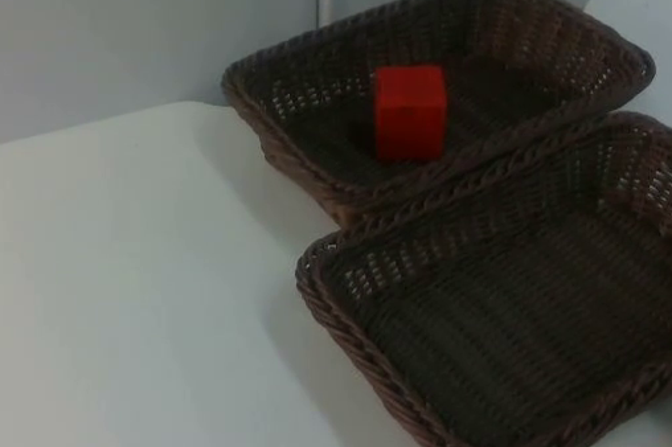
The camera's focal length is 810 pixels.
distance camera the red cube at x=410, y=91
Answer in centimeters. 59cm
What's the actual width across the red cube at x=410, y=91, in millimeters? 50mm
